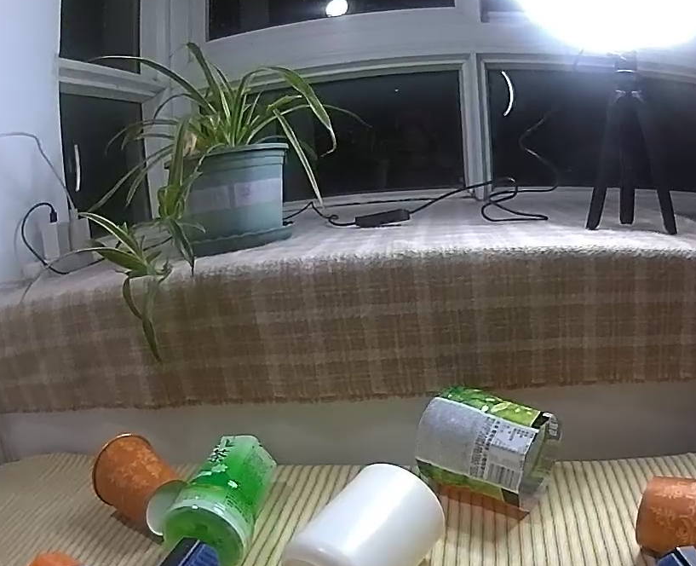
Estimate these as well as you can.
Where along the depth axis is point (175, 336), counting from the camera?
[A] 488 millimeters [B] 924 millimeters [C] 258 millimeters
A
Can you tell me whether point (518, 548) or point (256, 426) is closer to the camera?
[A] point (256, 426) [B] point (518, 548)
B
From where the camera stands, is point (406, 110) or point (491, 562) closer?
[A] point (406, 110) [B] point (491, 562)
B
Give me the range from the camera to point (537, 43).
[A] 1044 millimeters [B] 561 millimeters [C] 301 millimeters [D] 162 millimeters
A
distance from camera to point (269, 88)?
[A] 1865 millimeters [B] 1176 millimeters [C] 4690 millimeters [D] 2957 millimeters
B
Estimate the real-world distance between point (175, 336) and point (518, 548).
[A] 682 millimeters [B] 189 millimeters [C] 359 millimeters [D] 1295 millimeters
C
